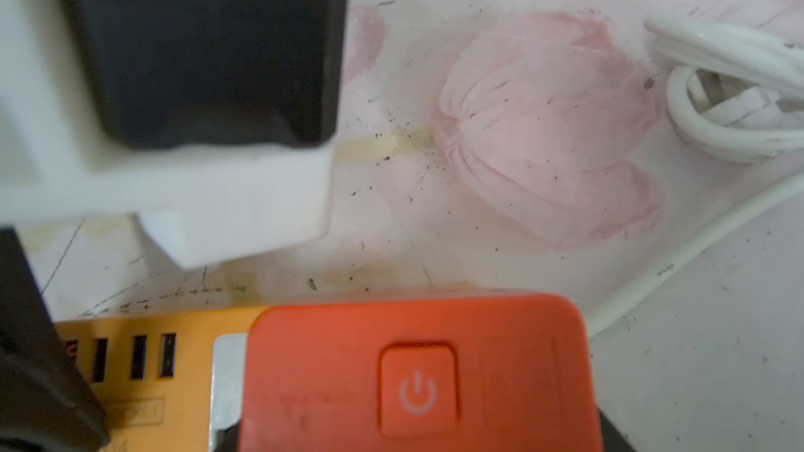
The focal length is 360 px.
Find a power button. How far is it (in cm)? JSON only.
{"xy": [417, 368], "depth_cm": 5.7}
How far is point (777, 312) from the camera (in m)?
0.149
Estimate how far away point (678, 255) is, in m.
0.152
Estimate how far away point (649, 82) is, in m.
0.170
